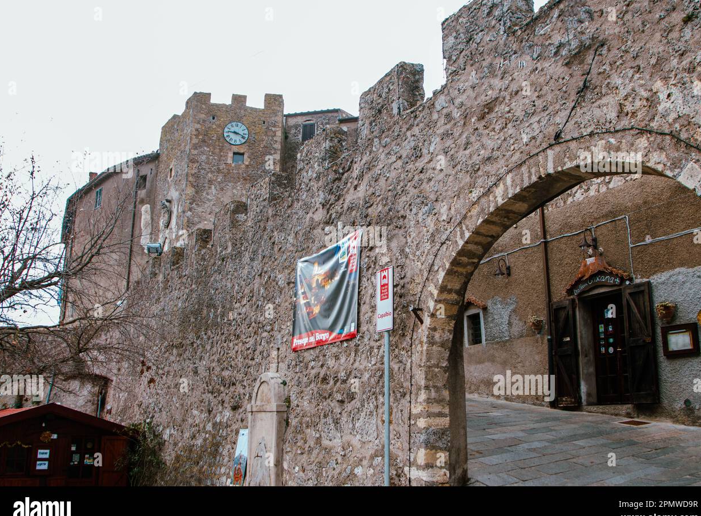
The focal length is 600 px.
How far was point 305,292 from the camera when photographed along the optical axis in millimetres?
6532

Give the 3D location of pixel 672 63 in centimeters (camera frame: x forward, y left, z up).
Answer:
(325, -175, 105)

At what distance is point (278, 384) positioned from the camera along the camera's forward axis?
21.5 feet

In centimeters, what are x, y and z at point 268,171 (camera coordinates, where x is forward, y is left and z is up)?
(2013, 274, 288)

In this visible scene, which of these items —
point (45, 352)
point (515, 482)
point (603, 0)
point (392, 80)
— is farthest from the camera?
point (45, 352)

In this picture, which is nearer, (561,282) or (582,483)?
(582,483)

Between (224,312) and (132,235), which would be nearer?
(224,312)

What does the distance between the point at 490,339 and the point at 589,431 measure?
3.67 m

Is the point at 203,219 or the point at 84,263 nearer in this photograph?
the point at 84,263

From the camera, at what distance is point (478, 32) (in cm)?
478

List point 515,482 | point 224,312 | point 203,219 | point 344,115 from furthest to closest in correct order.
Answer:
point 344,115 > point 203,219 > point 224,312 > point 515,482

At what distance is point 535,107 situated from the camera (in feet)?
13.4

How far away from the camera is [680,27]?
325 centimetres

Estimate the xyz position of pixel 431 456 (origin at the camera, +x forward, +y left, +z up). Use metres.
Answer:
(4.36, -0.59, -1.44)

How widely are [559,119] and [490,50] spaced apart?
108cm

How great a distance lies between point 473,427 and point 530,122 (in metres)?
4.06

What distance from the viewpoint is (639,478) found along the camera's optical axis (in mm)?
4833

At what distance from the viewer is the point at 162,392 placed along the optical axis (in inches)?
413

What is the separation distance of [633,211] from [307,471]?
563 cm

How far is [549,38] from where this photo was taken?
4.09 m

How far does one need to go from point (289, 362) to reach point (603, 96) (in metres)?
4.30

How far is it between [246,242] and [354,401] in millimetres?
3803

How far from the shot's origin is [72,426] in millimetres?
9512
